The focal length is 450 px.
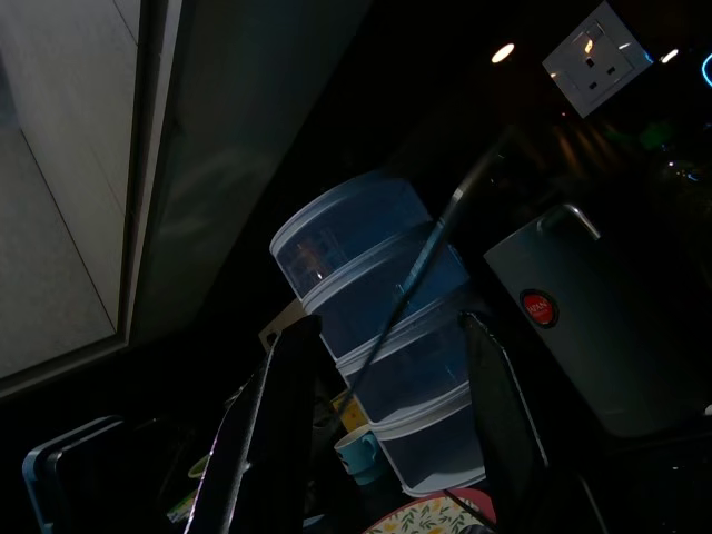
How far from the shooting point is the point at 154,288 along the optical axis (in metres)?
1.045

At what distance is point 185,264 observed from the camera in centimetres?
102.5

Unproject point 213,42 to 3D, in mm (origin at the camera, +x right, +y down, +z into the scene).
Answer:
(-161, -236, 487)

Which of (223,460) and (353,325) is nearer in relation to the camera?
(223,460)

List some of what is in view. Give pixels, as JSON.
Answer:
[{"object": "thin handle", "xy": [422, 263]}]

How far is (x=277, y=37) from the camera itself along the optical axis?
0.540 meters

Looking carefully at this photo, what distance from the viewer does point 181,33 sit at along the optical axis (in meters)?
0.445

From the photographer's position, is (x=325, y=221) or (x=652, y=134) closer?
(x=652, y=134)

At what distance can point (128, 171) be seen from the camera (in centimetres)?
68.9

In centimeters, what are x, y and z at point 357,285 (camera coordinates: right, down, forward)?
(-0.2, 3.6, 58.6)

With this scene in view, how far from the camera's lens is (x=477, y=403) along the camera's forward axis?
0.090 metres

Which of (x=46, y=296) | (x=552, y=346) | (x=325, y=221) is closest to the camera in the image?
(x=552, y=346)

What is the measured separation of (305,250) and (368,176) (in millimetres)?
136

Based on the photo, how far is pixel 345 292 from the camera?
1.935 ft

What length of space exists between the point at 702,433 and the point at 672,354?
0.235 ft

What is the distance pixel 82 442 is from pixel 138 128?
50.7cm

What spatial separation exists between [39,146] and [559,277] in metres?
1.415

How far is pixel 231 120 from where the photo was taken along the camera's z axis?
642 mm
